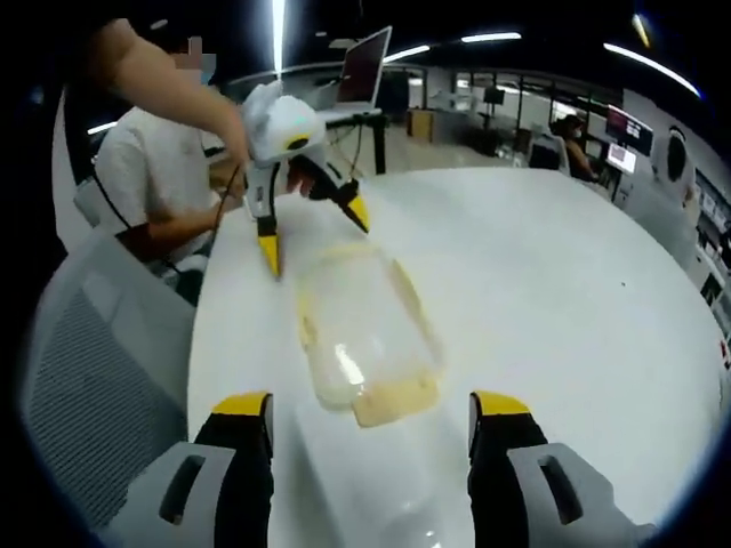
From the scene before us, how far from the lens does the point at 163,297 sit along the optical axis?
0.211 m

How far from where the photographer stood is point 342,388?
177 millimetres

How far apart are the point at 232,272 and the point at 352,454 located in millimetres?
267

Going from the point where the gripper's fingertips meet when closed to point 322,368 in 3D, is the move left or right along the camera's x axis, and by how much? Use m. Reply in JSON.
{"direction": "left", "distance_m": 0.050}

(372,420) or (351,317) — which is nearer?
(372,420)

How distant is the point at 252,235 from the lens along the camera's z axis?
14.06 inches

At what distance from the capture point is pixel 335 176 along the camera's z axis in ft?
0.868

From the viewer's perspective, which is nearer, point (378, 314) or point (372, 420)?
point (372, 420)

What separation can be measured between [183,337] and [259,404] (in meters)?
0.208

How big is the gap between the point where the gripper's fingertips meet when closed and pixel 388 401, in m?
0.052

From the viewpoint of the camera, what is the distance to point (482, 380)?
0.173 meters

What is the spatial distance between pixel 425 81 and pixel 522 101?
193.5 centimetres

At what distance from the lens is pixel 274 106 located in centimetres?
16.8

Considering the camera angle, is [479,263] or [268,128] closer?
[268,128]

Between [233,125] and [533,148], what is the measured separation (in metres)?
4.249

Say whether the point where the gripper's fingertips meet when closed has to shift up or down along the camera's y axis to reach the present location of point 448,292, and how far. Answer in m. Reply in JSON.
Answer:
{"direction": "up", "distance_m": 0.044}

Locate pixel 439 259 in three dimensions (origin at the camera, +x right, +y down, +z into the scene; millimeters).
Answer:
(86, -28, 289)

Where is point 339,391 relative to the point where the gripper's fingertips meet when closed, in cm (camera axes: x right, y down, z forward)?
(-3.4, 3.0, 4.8)

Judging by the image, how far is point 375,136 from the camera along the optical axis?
2.199 feet

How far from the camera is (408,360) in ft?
0.635

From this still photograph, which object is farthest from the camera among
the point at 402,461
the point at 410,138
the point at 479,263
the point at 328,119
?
the point at 410,138

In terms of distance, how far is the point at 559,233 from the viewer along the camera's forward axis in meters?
0.342

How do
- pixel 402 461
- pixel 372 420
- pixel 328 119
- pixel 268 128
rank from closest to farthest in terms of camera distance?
pixel 402 461
pixel 372 420
pixel 268 128
pixel 328 119

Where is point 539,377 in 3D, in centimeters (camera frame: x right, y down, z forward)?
(15.3, 8.5, 16.6)

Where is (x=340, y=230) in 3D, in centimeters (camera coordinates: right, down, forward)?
(-4.2, -7.7, 34.8)

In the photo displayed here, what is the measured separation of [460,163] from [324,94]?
11.285ft

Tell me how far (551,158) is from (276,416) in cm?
395.7
